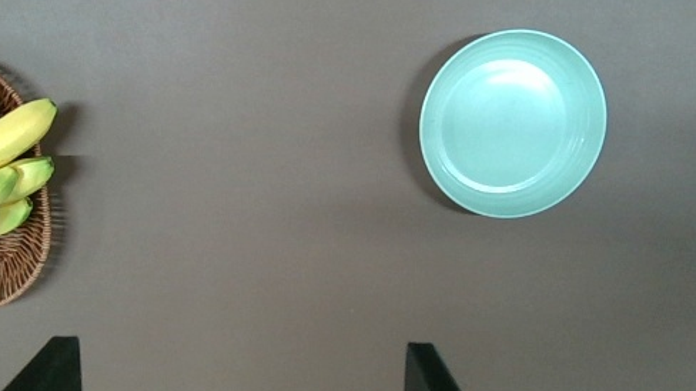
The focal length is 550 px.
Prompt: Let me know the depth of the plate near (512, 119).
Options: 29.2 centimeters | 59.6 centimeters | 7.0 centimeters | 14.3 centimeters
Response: 59.6 centimeters

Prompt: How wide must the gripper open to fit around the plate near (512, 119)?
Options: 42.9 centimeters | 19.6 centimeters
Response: 19.6 centimeters

